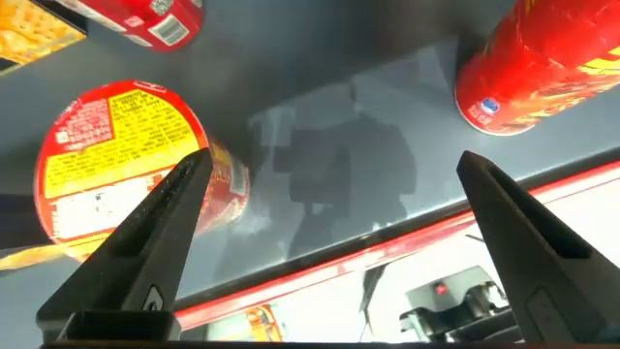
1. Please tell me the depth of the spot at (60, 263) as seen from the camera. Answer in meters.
Approx. 0.275 m
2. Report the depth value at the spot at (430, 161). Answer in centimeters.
Approx. 24.5 cm
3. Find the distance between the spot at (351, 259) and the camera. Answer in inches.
Approx. 9.5 in
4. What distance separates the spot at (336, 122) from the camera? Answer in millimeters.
Approx. 255 mm
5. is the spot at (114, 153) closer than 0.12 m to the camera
No
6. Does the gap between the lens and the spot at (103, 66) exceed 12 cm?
Yes
